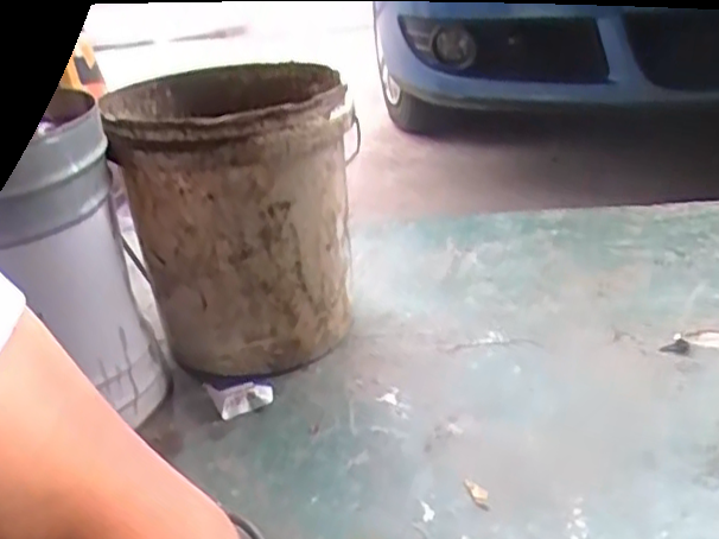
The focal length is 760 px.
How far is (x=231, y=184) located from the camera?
2.530 ft

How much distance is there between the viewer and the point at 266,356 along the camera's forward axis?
2.863 ft

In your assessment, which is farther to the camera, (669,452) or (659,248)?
(659,248)

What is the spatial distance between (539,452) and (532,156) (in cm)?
93.8

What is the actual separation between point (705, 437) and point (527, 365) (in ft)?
0.643

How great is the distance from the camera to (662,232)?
1.108 meters

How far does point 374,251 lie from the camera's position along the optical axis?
119.2cm

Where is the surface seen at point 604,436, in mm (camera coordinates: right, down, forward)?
(239, 163, 739)

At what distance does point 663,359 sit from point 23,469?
0.777 m

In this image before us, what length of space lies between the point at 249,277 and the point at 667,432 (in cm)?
45.6

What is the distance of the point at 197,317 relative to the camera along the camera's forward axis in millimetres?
866

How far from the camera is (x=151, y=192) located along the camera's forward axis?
0.804 m

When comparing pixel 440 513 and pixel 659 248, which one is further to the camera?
pixel 659 248

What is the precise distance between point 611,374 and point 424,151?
124.4 centimetres

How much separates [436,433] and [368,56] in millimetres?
1572

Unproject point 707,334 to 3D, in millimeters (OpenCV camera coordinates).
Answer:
(395, 73, 858)

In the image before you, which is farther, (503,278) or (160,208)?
(503,278)

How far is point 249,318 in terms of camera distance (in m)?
0.848

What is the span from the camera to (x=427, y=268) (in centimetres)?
109.9

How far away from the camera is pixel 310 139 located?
30.48 inches

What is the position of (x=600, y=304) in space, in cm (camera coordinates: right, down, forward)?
(31.9, 4.6, 99.9)

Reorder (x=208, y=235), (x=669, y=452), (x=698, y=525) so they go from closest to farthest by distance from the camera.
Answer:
(x=698, y=525), (x=669, y=452), (x=208, y=235)

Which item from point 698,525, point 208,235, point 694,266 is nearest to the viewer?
point 698,525
